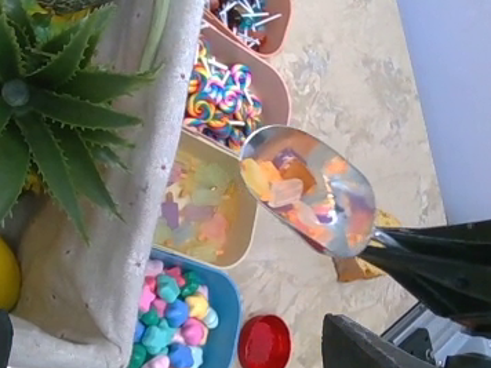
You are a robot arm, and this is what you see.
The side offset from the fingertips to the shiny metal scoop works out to 7.0 centimetres right.
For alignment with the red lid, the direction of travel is right.
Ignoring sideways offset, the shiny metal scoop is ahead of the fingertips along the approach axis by 15.6 centimetres.
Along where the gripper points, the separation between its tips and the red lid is 19.6 centimetres.
